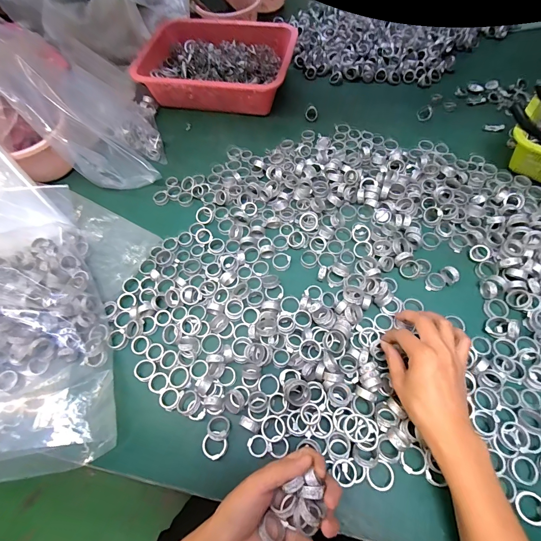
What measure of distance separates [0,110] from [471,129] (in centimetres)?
84.2

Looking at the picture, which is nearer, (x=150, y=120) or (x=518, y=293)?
(x=518, y=293)

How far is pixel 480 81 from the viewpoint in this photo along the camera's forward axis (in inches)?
25.49

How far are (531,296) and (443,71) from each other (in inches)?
20.84

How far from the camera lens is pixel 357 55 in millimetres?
692

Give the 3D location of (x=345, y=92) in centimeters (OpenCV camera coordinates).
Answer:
(16.0, -37.8, 66.1)

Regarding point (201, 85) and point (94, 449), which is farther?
point (201, 85)

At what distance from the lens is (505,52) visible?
673 mm

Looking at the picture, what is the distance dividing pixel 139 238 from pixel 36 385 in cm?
23.6

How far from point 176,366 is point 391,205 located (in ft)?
1.285

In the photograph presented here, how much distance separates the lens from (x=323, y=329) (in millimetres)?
402

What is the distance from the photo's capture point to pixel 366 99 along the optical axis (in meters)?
0.648

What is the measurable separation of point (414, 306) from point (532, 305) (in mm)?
145

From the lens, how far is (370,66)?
67.5 cm

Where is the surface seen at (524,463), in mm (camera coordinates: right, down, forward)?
(264, 201, 325)

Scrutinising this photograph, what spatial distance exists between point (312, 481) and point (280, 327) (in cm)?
17.1

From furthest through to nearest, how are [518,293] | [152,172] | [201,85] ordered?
1. [201,85]
2. [152,172]
3. [518,293]

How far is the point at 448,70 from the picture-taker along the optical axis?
667 millimetres

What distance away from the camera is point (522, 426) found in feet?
1.103

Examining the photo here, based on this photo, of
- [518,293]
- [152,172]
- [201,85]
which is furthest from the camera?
[201,85]

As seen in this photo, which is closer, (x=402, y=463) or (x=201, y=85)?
(x=402, y=463)

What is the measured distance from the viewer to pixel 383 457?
335 mm

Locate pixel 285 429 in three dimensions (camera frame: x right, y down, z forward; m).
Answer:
(0.017, 0.179, 0.351)
